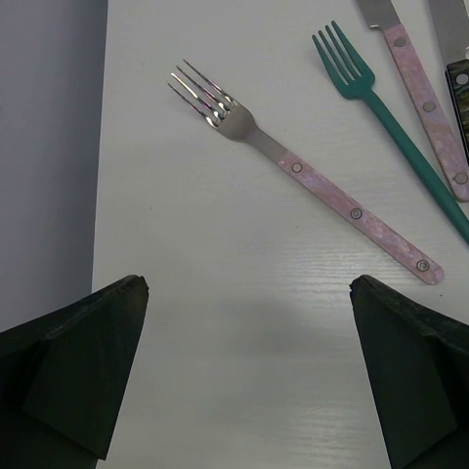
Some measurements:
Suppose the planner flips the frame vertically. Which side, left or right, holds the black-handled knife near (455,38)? right
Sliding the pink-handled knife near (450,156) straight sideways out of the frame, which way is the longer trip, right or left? left
